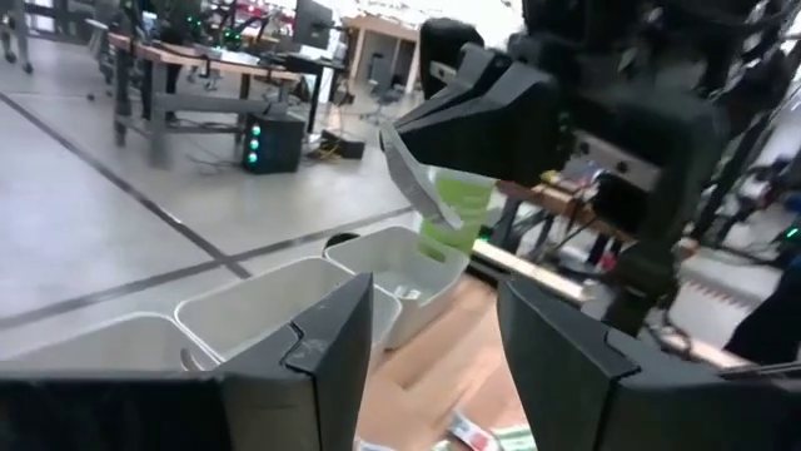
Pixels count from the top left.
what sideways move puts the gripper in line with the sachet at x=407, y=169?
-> Left: 0.3 inches
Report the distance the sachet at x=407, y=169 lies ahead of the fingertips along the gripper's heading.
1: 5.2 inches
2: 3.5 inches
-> 2
